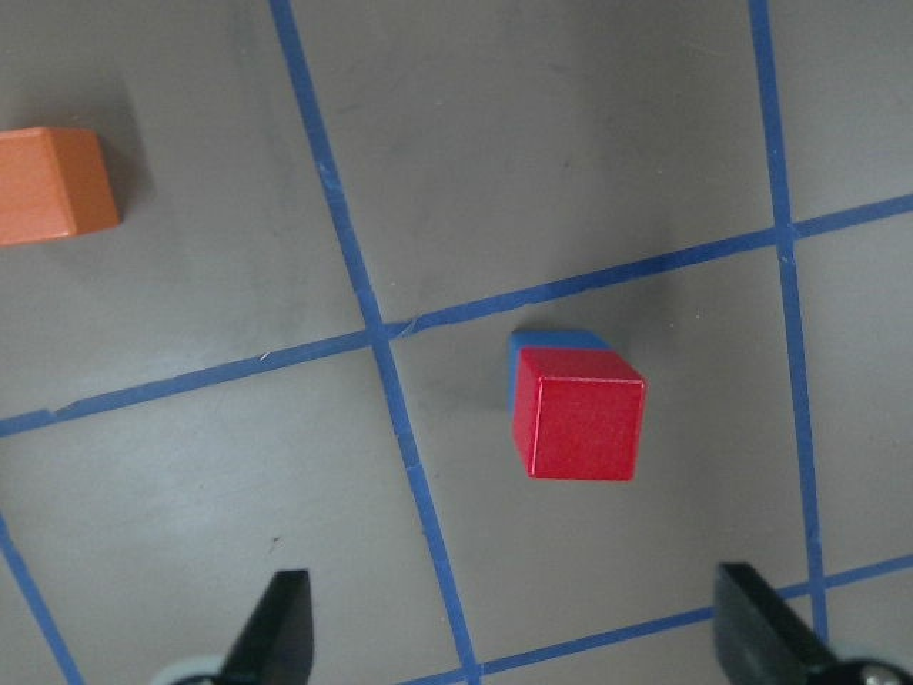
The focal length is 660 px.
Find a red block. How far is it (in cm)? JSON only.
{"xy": [578, 403], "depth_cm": 28.9}
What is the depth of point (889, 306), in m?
0.39
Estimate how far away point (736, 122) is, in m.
0.35
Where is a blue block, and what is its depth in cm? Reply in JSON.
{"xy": [521, 338], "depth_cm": 36.1}
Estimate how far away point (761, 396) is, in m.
0.40
